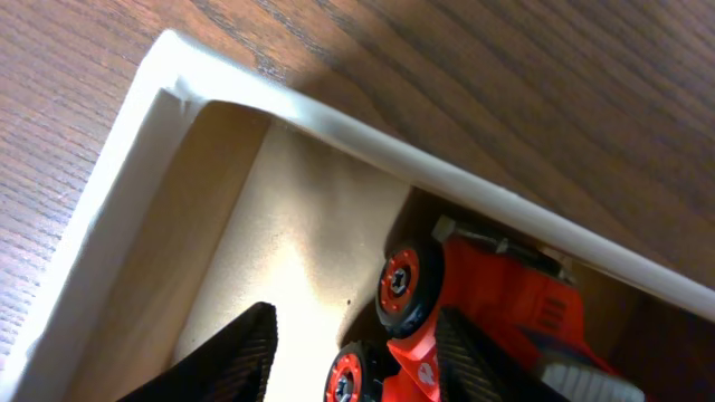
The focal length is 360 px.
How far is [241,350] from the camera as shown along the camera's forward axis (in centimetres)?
7.5

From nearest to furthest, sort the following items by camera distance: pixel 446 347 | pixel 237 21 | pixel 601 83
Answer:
pixel 446 347
pixel 237 21
pixel 601 83

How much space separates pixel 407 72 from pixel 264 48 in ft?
0.173

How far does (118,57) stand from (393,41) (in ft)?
0.316

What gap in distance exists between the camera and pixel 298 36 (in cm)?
12.9

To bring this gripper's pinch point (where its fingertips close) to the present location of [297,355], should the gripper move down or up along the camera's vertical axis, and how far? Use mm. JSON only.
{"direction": "down", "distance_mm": 29}

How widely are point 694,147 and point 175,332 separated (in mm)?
230

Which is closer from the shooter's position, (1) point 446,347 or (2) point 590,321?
(1) point 446,347

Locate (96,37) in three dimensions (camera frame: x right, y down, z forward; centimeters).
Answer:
(-8.7, -5.5, 12.1)

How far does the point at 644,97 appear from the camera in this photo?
0.150m

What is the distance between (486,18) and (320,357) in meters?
0.150

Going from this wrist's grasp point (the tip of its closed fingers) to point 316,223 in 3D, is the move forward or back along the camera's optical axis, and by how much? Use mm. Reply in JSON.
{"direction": "forward", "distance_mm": 46}

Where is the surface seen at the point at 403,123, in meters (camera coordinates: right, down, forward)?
(0.019, -0.029, 0.139)

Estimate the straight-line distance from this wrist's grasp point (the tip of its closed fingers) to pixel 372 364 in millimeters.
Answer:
29

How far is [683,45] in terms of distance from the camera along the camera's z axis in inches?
5.86

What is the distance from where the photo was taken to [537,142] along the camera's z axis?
5.81 inches

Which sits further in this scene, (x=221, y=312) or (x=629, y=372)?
(x=629, y=372)

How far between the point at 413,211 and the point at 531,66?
0.074m

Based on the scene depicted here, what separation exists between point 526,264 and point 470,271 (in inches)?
0.70

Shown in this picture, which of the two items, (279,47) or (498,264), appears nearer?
(498,264)

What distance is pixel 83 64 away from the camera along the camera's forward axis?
0.400 ft

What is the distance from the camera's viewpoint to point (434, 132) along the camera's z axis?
141 mm

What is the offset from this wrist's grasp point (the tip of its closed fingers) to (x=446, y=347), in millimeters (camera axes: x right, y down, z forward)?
(23, 1, -7)

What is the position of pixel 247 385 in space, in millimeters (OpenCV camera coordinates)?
(-24, 41, 79)

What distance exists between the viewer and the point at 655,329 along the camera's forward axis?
161 mm

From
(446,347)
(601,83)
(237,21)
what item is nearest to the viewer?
(446,347)

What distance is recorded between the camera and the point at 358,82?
134mm
